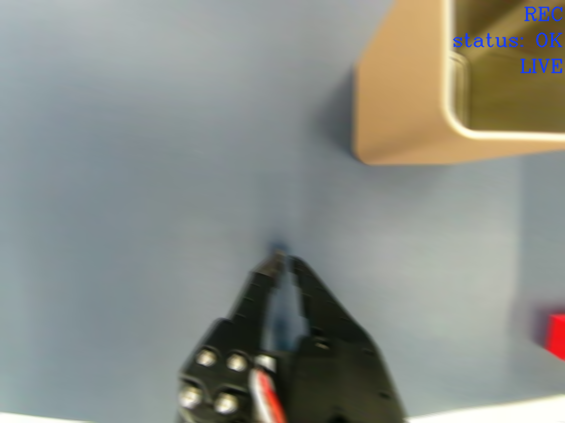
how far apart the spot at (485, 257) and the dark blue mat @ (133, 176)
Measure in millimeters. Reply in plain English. roughly 258 millimetres
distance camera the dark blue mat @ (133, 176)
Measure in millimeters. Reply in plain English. 154 millimetres.
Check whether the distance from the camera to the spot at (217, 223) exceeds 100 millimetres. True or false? true
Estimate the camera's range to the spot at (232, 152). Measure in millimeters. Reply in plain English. Around 153 millimetres.
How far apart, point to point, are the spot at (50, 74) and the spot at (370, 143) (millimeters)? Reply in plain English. About 226 millimetres.
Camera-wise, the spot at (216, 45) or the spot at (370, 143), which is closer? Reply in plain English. the spot at (370, 143)
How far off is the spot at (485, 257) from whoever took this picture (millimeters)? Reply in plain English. Its depth is about 155 millimetres.
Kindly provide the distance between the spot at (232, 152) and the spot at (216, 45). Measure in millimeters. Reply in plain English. Looks like 76 millimetres.
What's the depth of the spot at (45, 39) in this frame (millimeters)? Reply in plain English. About 151 millimetres.
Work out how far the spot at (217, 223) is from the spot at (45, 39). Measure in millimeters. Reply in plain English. Roughly 184 millimetres in a straight line.
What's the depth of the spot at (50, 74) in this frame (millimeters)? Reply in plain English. 152 millimetres.
